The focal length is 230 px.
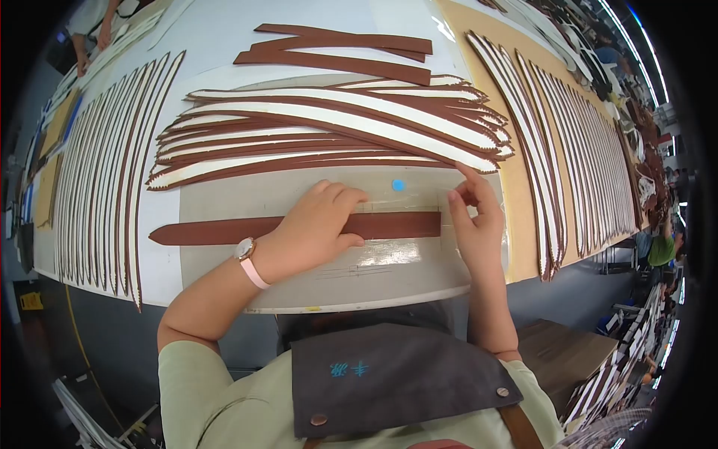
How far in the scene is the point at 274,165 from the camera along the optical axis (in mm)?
298

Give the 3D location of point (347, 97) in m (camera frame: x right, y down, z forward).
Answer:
(-0.008, -0.180, 0.278)

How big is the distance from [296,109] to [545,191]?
479 mm

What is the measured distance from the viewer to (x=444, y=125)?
0.957ft

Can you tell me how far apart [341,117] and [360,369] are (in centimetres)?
29.8

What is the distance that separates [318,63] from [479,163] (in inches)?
12.64

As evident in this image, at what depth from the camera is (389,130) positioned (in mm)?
290

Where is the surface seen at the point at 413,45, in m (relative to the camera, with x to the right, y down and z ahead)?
(0.119, -0.363, 0.332)

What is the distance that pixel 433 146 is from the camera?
0.305 m

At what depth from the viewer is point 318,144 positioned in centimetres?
29.5

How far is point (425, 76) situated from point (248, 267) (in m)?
0.403

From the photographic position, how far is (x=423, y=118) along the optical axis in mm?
287

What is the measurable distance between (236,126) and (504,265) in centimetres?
47.8

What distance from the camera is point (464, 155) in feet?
1.034

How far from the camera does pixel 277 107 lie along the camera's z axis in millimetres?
268

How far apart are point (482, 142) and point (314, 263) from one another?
1.011ft

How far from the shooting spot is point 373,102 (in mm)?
281

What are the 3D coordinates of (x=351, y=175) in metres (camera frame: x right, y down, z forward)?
(-0.002, -0.077, 0.320)
